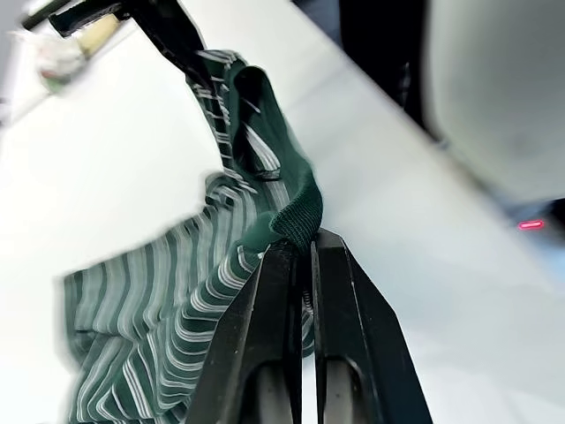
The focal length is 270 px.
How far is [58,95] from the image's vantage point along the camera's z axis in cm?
52.6

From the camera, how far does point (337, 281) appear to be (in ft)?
0.212

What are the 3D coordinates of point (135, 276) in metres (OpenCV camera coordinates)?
(-0.157, 0.051, 0.271)

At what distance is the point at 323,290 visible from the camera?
0.204ft

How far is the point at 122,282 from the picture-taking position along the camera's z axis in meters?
0.273

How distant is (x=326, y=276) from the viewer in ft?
0.216

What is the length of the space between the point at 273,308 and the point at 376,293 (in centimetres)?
2.4

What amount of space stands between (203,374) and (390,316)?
41 millimetres

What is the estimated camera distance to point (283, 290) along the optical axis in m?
0.064

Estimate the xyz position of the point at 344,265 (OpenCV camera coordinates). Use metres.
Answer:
(0.014, 0.010, 0.069)

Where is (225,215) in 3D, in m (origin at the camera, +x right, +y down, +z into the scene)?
(-0.068, -0.011, 0.280)

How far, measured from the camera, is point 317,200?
3.71 inches

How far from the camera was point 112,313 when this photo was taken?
255 millimetres

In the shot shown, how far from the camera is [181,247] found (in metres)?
0.275
